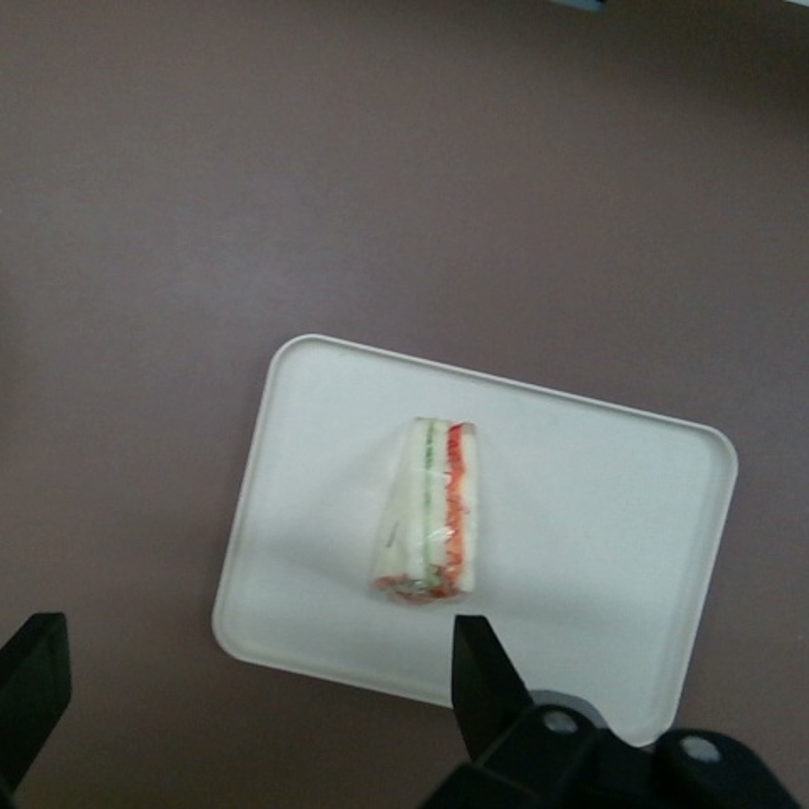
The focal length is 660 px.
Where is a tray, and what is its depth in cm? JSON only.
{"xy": [604, 498], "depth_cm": 52.2}
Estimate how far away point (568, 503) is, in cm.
52.2
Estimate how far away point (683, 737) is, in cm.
9.8
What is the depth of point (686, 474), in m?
0.52
